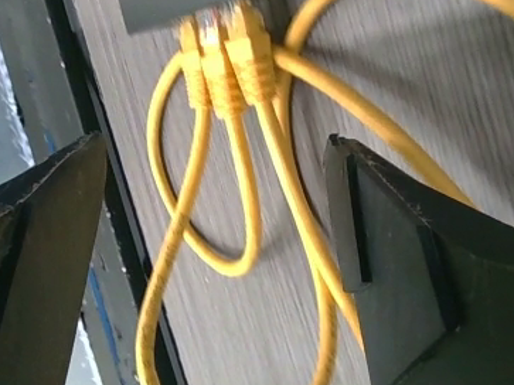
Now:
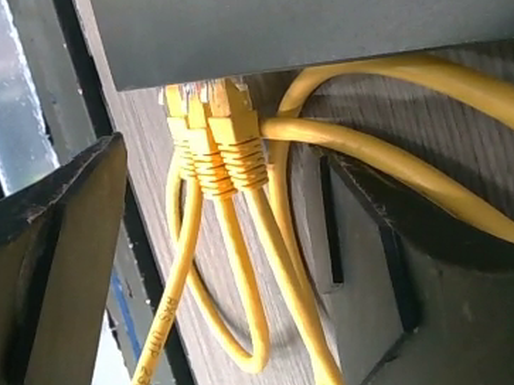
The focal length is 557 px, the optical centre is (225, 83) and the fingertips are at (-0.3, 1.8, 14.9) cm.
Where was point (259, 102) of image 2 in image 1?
[271, 27]
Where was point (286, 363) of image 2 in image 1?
[275, 268]
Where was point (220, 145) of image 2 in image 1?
[235, 64]
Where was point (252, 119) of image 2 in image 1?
[266, 40]
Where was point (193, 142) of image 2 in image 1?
[207, 67]
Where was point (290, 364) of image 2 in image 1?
[279, 268]
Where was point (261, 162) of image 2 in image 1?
[271, 78]
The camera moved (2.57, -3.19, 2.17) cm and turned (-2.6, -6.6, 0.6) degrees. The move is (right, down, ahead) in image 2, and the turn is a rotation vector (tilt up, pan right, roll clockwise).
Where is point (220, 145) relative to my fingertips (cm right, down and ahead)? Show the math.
Same point in image 1: (235, 64)
Lens distortion: small
Without the rotation = (235, 64) rotated by (2.6, 6.6, -0.6) degrees = (299, 38)
Disparity in y = 38 - 145 = -107 px
Pixels from centre = 38 - 83 = -45 px
Depth = (focal length * move down - pixels from centre * move ahead) / disparity = (557 * (-3.19) - (-45) * 2.17) / (-107) = (-1776.83 - (-97.65)) / (-107) = -1679.18 / (-107) = 15.7 cm
Right of the camera = (x - centre x) * depth / focal length = (220 - 225) * 15.7 / 557 = -0.1 cm
Down from the camera = (y - centre y) * depth / focal length = (145 - 83) * 15.7 / 557 = 1.7 cm
From the fingertips = (right, down, depth) - fingertips = (-0.1, 1.7, 15.7) - (-0.3, 1.8, 14.9) = (0.2, -0.1, 0.8) cm
Between the fingers? maybe
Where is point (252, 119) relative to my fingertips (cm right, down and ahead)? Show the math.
Same point in image 1: (266, 40)
Lens distortion: small
Without the rotation = (266, 40) rotated by (2.6, 6.6, -0.6) degrees = (331, 13)
Disparity in y = 13 - 119 = -106 px
Pixels from centre = 13 - 83 = -70 px
Depth = (focal length * move down - pixels from centre * move ahead) / disparity = (557 * (-3.19) - (-70) * 2.17) / (-106) = (-1776.83 - (-151.9)) / (-106) = -1624.93 / (-106) = 15.3 cm
Right of the camera = (x - centre x) * depth / focal length = (252 - 225) * 15.3 / 557 = 0.7 cm
Down from the camera = (y - centre y) * depth / focal length = (119 - 83) * 15.3 / 557 = 1.0 cm
From the fingertips = (right, down, depth) - fingertips = (0.7, 1.0, 15.3) - (-0.3, 1.8, 14.9) = (1.0, -0.8, 0.4) cm
Between the fingers? maybe
